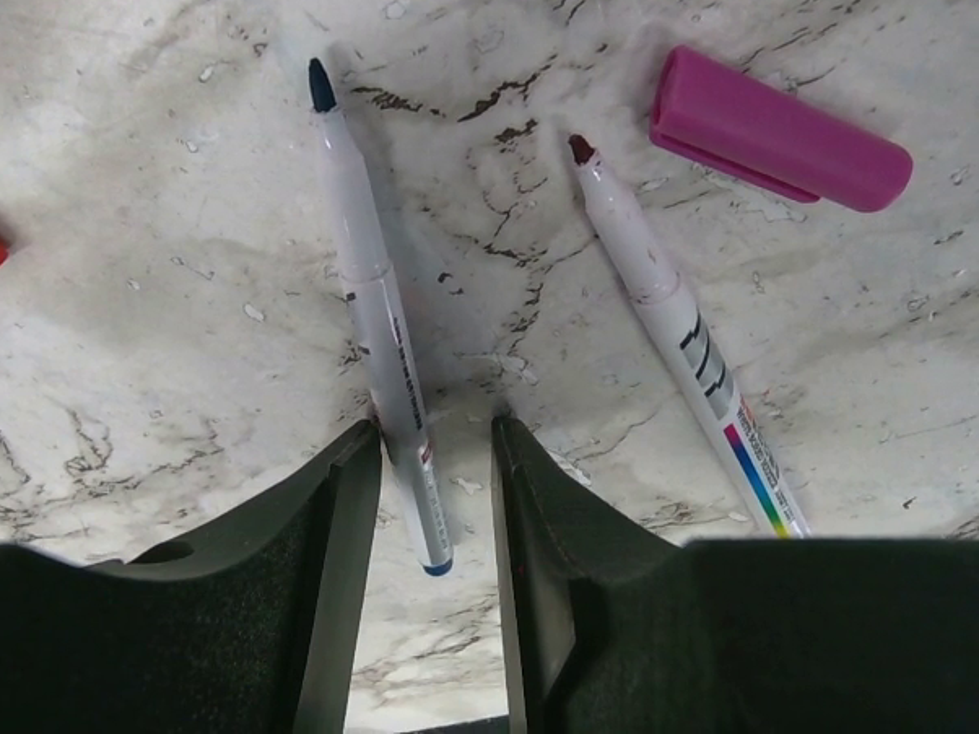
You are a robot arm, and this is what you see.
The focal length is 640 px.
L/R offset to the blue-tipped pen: Left by 0.009 m.
